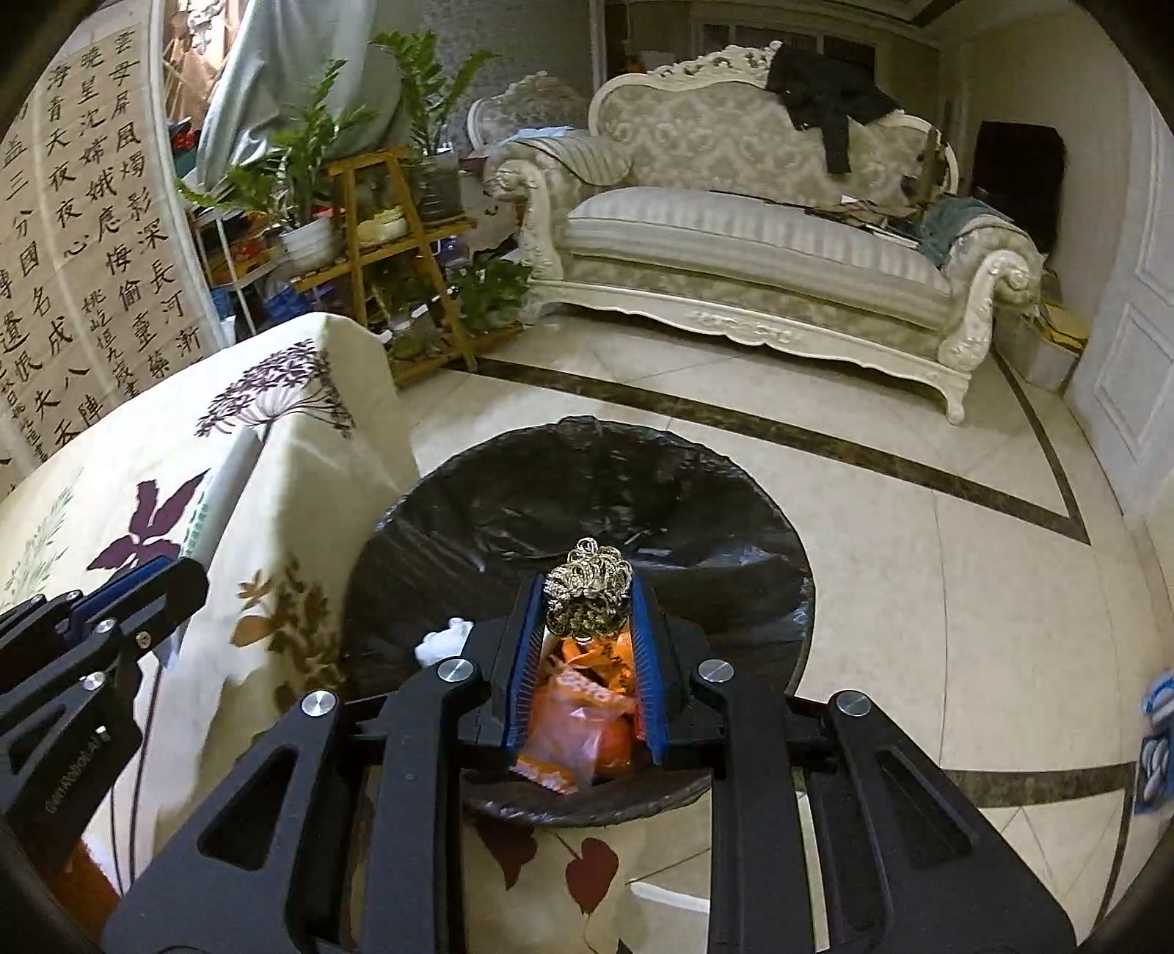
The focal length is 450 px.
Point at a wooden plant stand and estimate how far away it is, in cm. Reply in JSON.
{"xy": [387, 248], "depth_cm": 102.5}
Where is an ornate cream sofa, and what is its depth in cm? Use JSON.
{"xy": [771, 257], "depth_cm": 111.4}
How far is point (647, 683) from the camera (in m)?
0.080
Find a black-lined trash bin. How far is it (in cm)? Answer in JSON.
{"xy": [734, 505], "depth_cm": 28.9}
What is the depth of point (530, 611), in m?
0.103
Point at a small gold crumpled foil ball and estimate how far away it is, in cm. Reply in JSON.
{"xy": [587, 596], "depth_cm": 11.2}
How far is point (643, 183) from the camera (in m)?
1.621
